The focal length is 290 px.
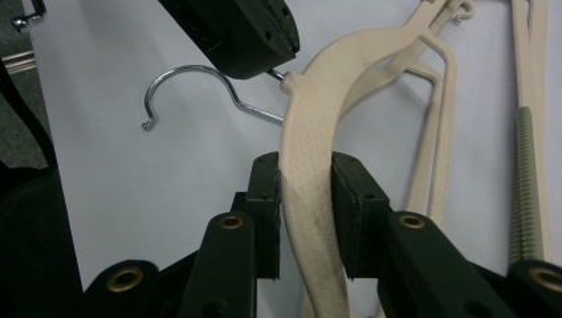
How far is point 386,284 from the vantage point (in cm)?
6.6

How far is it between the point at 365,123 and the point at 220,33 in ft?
0.331

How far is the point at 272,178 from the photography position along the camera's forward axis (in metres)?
0.079

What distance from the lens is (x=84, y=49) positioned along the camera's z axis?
17.4cm

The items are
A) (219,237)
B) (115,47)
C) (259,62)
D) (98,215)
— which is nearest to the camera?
(219,237)

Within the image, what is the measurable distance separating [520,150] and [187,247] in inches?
6.85

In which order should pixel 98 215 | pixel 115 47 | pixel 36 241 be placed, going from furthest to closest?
pixel 36 241, pixel 115 47, pixel 98 215

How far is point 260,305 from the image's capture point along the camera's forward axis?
0.111m

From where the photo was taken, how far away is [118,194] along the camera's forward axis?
13.0 cm

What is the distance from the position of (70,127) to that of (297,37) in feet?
0.419

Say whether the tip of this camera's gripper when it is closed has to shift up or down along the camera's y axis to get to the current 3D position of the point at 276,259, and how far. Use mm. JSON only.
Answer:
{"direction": "down", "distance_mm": 18}

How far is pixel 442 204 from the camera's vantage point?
0.448ft

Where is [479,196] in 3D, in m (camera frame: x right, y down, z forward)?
(0.097, 0.019, 0.140)

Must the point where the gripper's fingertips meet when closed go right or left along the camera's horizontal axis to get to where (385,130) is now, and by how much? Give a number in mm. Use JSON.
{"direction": "right", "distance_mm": 48}

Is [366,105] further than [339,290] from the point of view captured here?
Yes

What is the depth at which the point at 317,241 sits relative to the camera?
0.076 metres

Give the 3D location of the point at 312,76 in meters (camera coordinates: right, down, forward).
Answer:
(0.011, -0.030, 0.103)

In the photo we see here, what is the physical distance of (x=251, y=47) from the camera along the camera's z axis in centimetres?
8.1

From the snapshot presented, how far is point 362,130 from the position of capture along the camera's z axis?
0.509 feet

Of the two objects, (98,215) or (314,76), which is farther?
(98,215)

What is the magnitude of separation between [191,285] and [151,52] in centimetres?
16.7

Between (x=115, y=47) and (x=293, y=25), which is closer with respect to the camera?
(x=293, y=25)

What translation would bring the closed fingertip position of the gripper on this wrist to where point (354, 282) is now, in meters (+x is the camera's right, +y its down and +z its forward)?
(0.021, 0.044, 0.004)

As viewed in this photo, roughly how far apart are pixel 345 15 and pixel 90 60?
168 millimetres

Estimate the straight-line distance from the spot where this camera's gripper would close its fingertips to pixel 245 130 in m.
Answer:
0.052

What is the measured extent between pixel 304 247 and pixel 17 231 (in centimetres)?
27.2

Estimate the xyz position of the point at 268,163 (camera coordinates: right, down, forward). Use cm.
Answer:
(-0.4, 0.1, 8.8)
